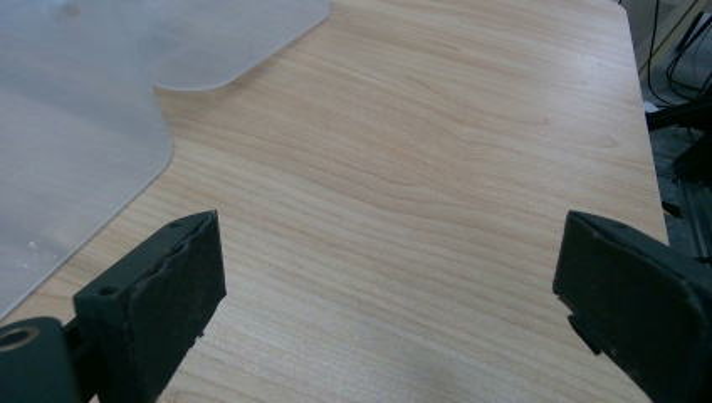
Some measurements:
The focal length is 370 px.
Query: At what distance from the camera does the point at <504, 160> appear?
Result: I'd say 21.5 cm.
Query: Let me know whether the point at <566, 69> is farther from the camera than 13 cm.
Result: yes
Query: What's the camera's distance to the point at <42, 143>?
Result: Maybe 14.3 cm.
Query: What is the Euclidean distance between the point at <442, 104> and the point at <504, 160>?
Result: That's roughly 5.8 cm.
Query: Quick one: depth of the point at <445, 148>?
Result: Around 21.8 cm.
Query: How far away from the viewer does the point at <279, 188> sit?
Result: It's about 18.8 cm away.
